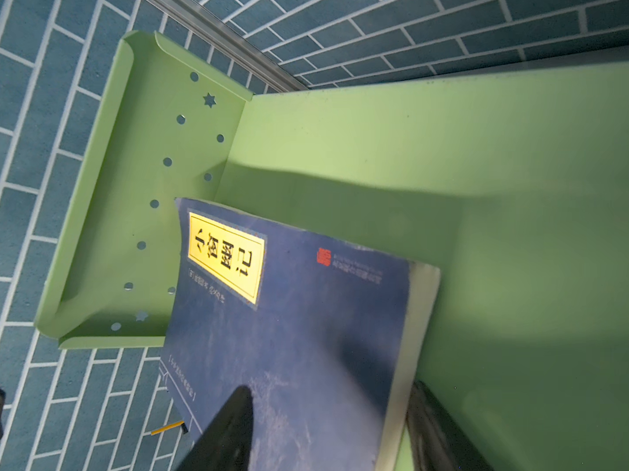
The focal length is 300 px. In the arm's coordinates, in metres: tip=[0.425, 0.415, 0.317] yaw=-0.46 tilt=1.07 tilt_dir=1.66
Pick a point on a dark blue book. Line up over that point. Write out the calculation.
Dark blue book: at (298, 319)
Going straight down, the gripper lands at: (338, 397)
Error right in the picture ≈ -0.019 m
Error up in the picture ≈ 0.025 m
Picture right, in the arm's axes = (cos(yaw), sin(yaw)) = (cos(-0.46), sin(-0.46)) = (0.896, -0.444)
Picture up, in the arm's axes = (-sin(yaw), cos(yaw)) = (0.444, 0.896)
Move = error right * picture right + error up * picture up = -0.019 * (0.896, -0.444) + 0.025 * (0.444, 0.896) = (-0.006, 0.031) m
Target = tip + move = (0.425, 0.415) + (-0.006, 0.031) = (0.419, 0.446) m
Distance to move = sqrt((-0.006)^2 + 0.031^2) = 0.032 m
Lined up to begin with (within 0.02 m)? 0.032 >= 0.02, so no
